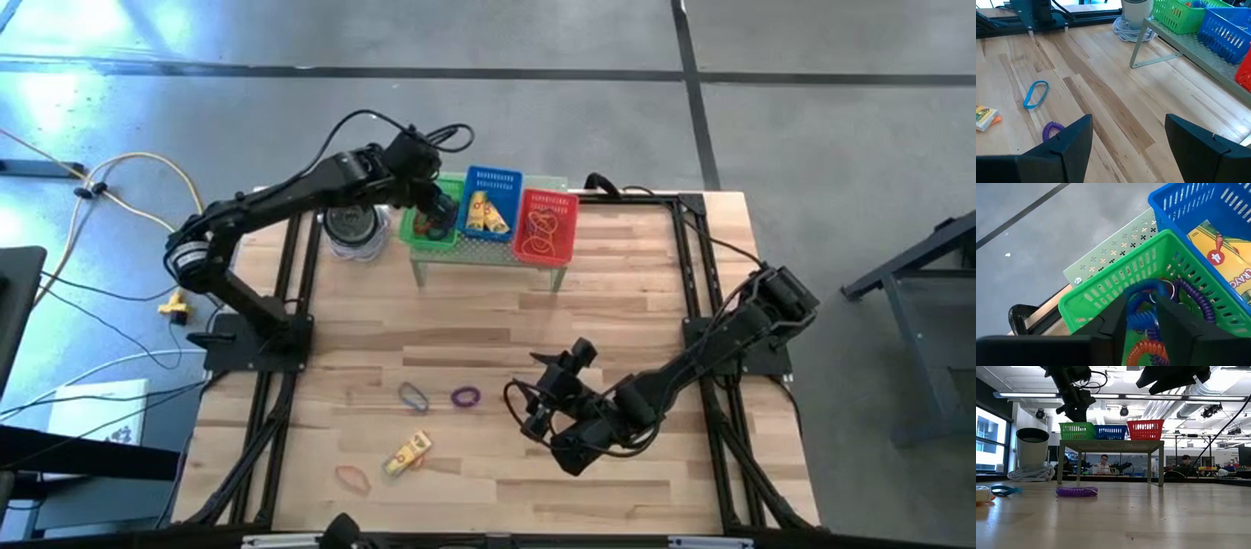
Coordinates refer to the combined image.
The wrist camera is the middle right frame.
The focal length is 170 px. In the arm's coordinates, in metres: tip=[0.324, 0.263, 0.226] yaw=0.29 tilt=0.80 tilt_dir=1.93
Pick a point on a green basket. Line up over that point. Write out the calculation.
Green basket: at (1115, 279)
Spot straight below the gripper: (1141, 314)
Error right in the image ≈ -0.021 m
Error up in the image ≈ 0.028 m
Image right, in the arm's axes = (cos(yaw), sin(yaw)) = (cos(0.29), sin(0.29)) = (0.958, 0.286)
Image up, in the arm's axes = (-sin(yaw), cos(yaw)) = (-0.286, 0.958)
Move = error right × image right + error up × image up = -0.021 × (0.958, 0.286) + 0.028 × (-0.286, 0.958) = (-0.028, 0.021) m
Target = tip + move = (0.324, 0.263) + (-0.028, 0.021) = (0.296, 0.284) m
Distance to move = √((-0.028)² + 0.021²) = 0.035 m
Lined up before the move (within 0.02 m)? 0.035 ≥ 0.02, so no
